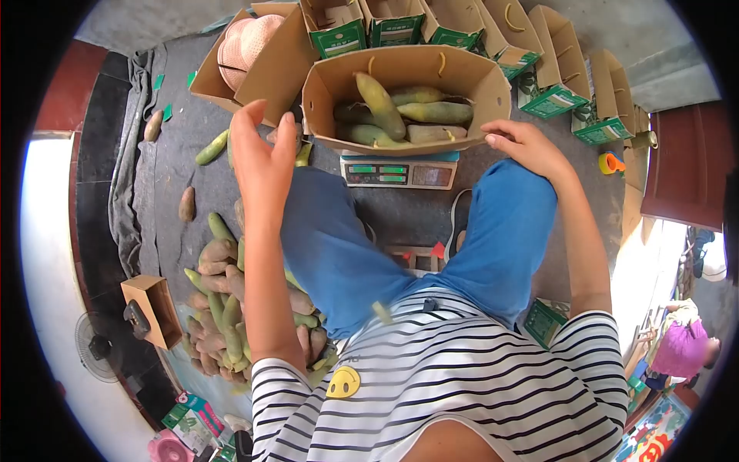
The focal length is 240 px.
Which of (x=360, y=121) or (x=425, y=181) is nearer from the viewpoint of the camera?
(x=360, y=121)

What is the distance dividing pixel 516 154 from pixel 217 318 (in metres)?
1.043

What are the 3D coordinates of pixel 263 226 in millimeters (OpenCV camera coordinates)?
(-119, 1, 216)

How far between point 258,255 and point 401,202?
547 mm

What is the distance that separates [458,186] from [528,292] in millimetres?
435

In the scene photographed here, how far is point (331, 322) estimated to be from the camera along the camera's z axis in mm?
380

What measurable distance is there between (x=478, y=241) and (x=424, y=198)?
14.29 inches

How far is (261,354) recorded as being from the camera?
0.253 metres

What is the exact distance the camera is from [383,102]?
432 millimetres

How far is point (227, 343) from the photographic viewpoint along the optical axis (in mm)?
604

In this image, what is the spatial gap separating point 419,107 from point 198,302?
1067 mm

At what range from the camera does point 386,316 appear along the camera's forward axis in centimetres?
36.1

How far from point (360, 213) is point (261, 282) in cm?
51.7

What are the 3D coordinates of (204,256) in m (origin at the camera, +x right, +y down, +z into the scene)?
(-0.693, 0.119, 0.720)

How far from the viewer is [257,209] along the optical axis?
8.26 inches

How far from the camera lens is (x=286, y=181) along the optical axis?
216 mm

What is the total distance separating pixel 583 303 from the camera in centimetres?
23.4

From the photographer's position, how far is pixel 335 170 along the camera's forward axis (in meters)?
0.724

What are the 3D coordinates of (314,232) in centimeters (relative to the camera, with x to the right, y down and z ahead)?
(-8.9, 0.9, 29.9)
